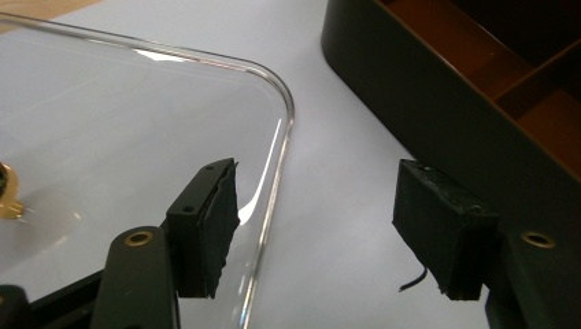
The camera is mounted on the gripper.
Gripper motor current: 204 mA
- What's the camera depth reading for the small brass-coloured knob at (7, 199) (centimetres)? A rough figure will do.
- about 13 centimeters
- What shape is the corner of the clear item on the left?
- Rounded
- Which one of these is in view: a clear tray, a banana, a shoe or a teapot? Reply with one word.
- Tray
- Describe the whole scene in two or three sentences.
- Two black gripper fingers reach in from the bottom of the view, held apart over a white surface. On the left is a clear tray or lid with a small gold-coloured item on it, and on the right is a dark container with reddish-brown compartments inside. A short dark thread or wire shows near the right finger.
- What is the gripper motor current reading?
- 204 mA
